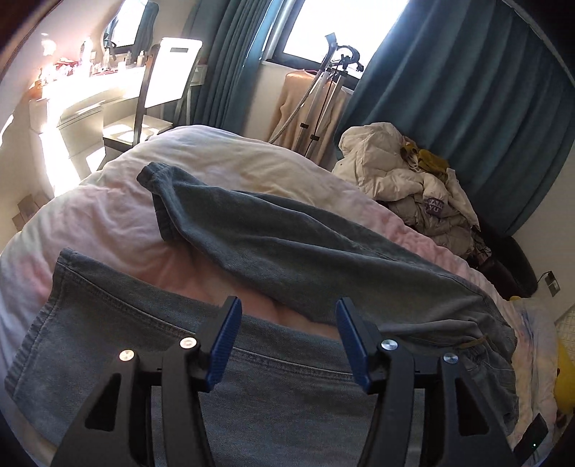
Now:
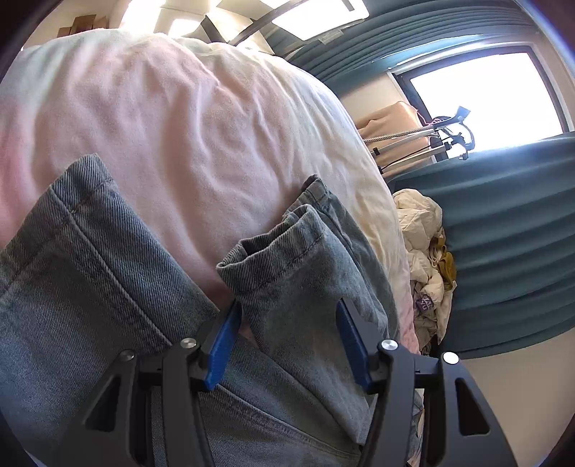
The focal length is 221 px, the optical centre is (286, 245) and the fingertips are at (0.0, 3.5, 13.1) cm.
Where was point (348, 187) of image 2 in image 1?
[225, 175]
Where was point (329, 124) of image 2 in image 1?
[190, 152]
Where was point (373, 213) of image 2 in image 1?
[263, 174]
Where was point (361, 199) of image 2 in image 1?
[246, 174]
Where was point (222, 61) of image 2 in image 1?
[107, 177]
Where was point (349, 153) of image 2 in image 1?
[218, 156]
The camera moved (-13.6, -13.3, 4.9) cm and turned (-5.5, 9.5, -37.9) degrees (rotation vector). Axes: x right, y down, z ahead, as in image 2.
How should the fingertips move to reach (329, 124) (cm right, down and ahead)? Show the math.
Same point in image 1: (190, 152)
Lens distortion: too large to triangulate
Depth ≈ 27.2 cm
Right of the camera ≈ 5.9 cm
Down from the camera ≈ -16.9 cm
From the fingertips = (right, down, depth) − fingertips = (5.9, -16.9, 27.2) − (0.0, 3.5, 13.1) = (5.9, -20.4, 14.1) cm
Between the fingers? no
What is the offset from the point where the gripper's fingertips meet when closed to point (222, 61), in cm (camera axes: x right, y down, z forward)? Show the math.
Same point in image 1: (107, 177)
Lens distortion: too large to triangulate
Depth ≈ 15.6 cm
Right of the camera ≈ -6.4 cm
Down from the camera ≈ -18.3 cm
From the fingertips = (right, down, depth) − fingertips = (-6.4, -18.3, 15.6) − (0.0, 3.5, 13.1) = (-6.4, -21.8, 2.5) cm
Between the fingers? no
